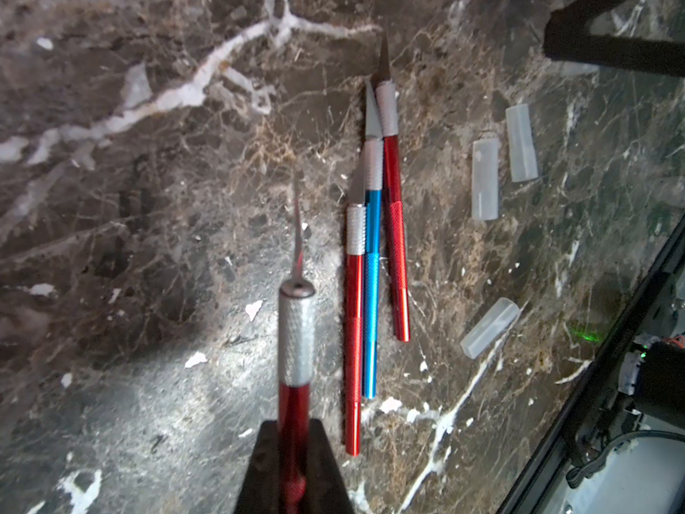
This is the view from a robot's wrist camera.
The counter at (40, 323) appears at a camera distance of 9 centimeters.
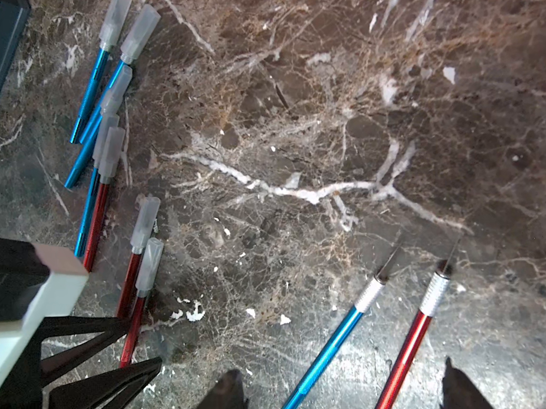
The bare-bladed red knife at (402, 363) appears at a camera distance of 16 centimeters.
